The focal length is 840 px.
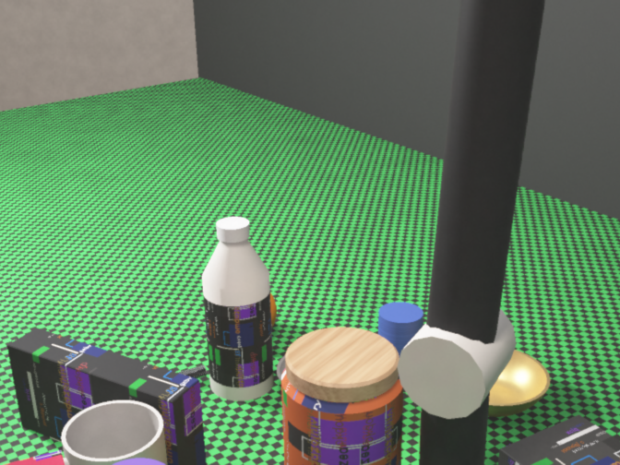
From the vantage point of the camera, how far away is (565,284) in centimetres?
101.5

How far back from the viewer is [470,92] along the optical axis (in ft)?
1.501

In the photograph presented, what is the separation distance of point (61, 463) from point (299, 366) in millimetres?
203

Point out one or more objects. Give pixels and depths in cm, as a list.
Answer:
- box (101, 377): 67.9 cm
- bottle (238, 315): 76.3 cm
- jar (341, 399): 55.5 cm

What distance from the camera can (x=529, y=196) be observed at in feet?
4.238

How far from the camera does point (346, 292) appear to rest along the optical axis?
100.4cm

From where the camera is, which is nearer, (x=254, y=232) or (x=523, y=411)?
(x=523, y=411)

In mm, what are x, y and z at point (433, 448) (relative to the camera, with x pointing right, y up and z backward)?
(81, -143, -557)

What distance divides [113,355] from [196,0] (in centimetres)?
149.8

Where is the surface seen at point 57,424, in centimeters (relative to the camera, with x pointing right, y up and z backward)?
(-22.4, -17.1, -73.3)

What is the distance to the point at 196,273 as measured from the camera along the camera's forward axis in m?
1.060

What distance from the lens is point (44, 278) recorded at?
1.054 meters

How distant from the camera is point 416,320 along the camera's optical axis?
32.32 inches

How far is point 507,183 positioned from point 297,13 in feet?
4.298

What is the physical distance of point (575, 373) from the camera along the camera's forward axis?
83.7cm

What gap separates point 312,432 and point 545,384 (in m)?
0.291
